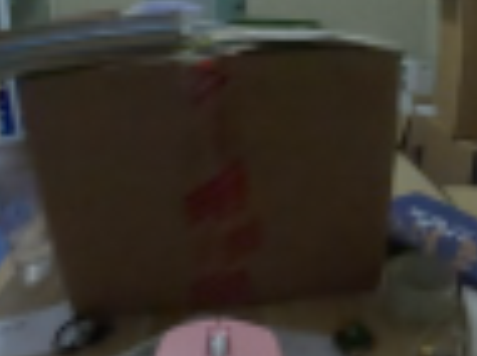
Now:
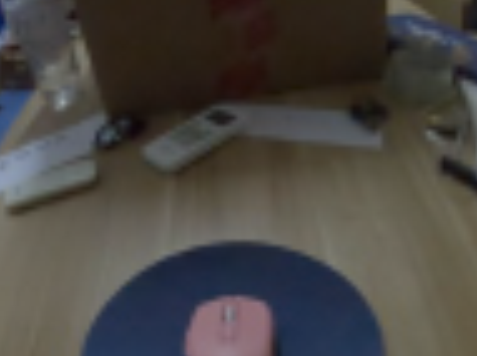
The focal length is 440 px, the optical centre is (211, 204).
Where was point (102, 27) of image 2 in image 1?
[68, 221]
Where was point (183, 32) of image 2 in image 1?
[155, 237]
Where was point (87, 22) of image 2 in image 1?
[52, 212]
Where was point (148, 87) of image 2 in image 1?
[115, 289]
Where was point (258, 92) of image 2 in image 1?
[236, 303]
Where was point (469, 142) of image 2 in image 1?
out of view
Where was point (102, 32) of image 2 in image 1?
[68, 227]
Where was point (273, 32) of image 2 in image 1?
[257, 242]
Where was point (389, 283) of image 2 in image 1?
out of view
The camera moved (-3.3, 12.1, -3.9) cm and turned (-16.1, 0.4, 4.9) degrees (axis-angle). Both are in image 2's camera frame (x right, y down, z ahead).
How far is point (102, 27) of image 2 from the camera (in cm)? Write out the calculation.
In image 1: (68, 221)
Lens distortion: too large to triangulate
Depth: about 51.1 cm
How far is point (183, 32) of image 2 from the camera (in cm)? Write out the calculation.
In image 1: (155, 237)
Lens distortion: too large to triangulate
Depth: about 52.8 cm
